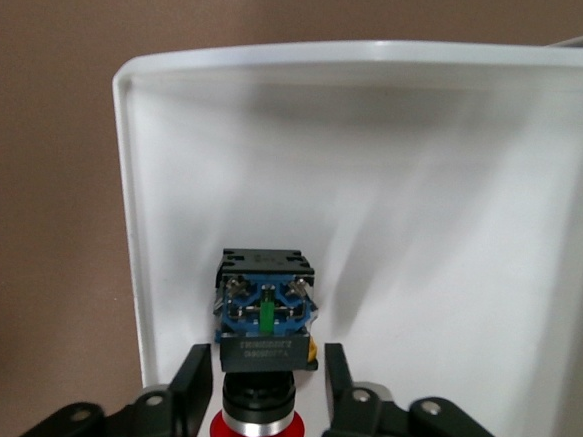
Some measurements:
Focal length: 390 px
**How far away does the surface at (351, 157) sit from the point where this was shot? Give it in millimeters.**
159 mm

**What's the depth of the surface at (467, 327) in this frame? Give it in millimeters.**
191 mm

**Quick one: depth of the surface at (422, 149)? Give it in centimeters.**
16.2 cm

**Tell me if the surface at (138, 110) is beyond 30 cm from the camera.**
No

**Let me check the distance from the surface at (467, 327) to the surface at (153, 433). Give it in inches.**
6.1 in

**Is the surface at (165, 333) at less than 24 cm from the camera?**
Yes

